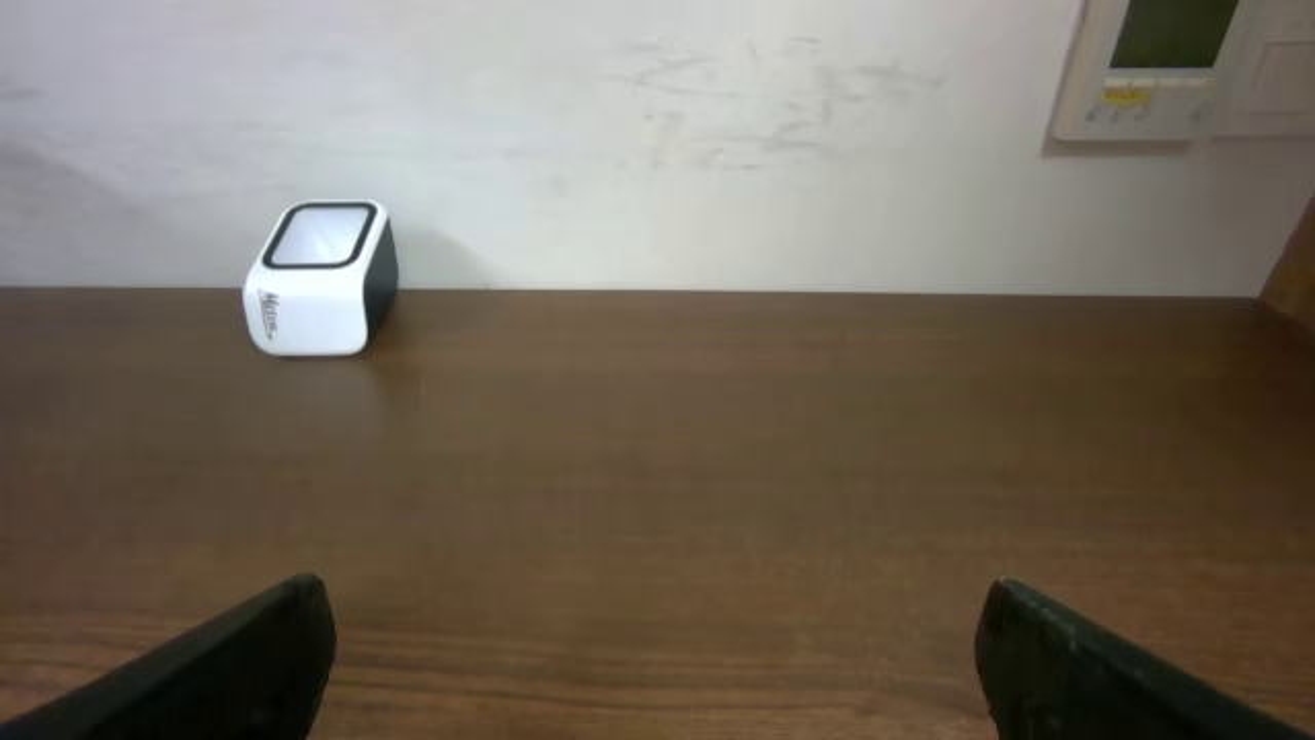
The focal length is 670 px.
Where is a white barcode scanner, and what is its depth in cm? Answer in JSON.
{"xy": [321, 278], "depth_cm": 49.1}
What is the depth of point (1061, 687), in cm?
7.6
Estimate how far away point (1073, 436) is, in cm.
42.5
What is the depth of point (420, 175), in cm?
58.7
